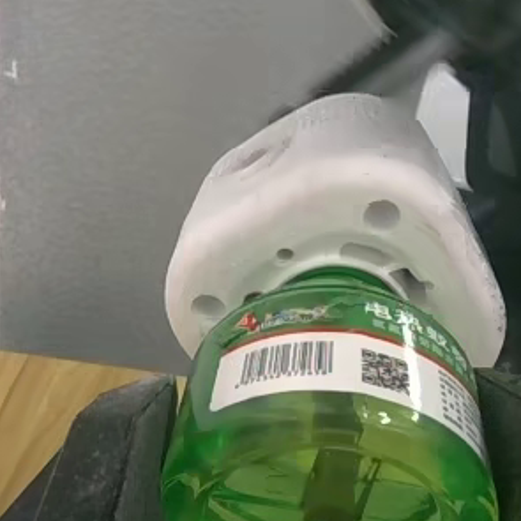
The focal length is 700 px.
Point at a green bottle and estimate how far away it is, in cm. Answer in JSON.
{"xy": [329, 495], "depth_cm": 8.4}
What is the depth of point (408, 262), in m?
0.116
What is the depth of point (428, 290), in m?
0.120
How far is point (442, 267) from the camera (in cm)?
11.6
